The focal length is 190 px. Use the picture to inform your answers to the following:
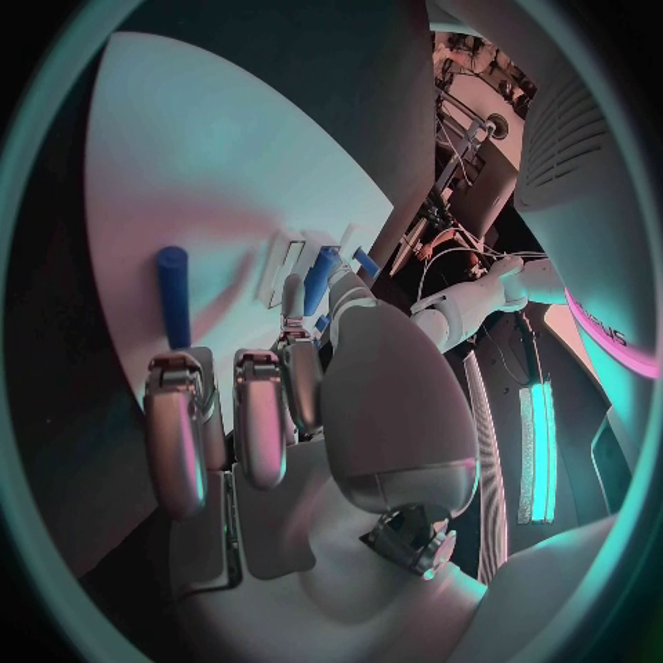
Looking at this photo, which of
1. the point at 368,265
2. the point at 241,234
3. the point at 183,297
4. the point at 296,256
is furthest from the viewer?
the point at 368,265

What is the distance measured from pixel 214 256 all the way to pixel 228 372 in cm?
12.4

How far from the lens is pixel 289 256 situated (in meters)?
0.135

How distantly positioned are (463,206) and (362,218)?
1354mm

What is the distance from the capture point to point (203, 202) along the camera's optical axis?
0.227ft

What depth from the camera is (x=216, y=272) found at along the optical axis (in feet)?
0.333

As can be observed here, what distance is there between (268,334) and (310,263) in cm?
9.6

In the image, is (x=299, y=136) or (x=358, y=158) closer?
(x=299, y=136)

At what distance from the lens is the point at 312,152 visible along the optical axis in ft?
0.338

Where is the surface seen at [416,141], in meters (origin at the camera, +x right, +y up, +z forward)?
(0.144, 0.243, 0.217)

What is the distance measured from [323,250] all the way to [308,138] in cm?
7.6

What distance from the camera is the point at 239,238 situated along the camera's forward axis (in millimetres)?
102

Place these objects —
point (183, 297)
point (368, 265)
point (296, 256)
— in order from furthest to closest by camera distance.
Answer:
point (368, 265) → point (296, 256) → point (183, 297)

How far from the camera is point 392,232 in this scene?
0.469m

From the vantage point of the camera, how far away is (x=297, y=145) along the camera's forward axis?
9.1cm

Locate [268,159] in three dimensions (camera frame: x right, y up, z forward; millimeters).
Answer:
(-32, 76, 83)

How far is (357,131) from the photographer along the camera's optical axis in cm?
12.0

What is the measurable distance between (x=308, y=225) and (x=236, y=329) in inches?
3.84

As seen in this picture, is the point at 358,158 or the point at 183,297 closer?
the point at 183,297

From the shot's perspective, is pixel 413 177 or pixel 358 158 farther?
pixel 413 177

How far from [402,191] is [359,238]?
17.7cm

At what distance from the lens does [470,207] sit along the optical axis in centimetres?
97.9

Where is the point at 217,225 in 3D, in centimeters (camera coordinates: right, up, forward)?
(-5.8, 4.5, 8.4)
